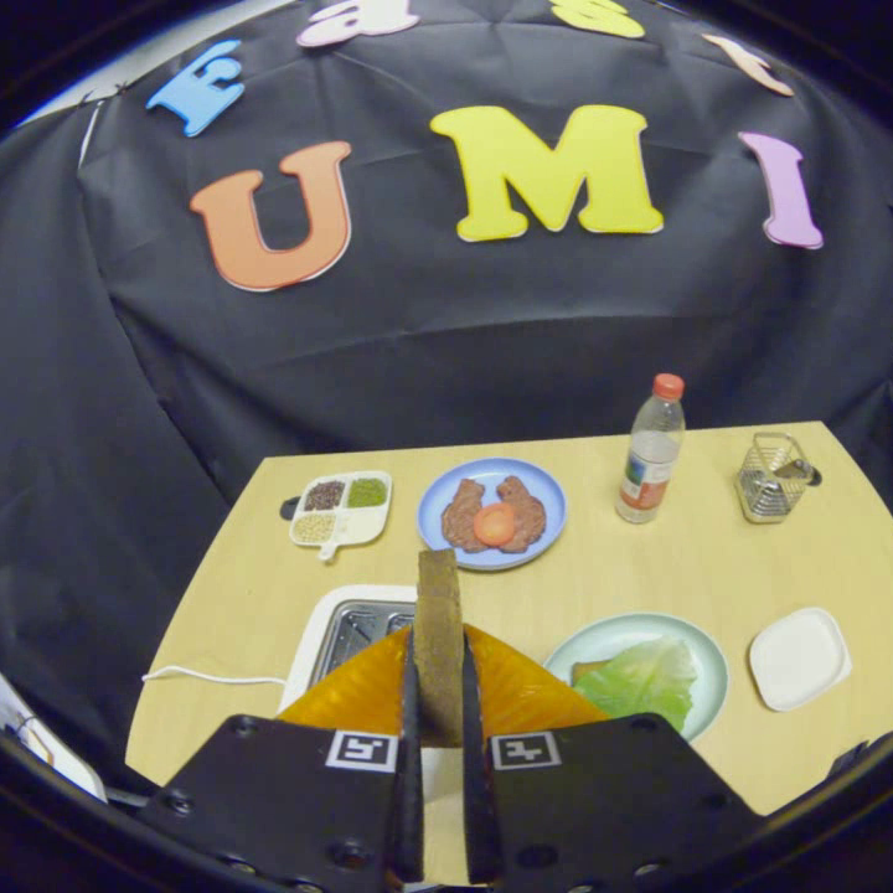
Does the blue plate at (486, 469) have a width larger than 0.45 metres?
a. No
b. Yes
a. No
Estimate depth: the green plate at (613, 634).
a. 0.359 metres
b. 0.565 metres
a. 0.359 metres
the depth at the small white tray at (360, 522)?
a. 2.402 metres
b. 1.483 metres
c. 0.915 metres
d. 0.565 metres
d. 0.565 metres
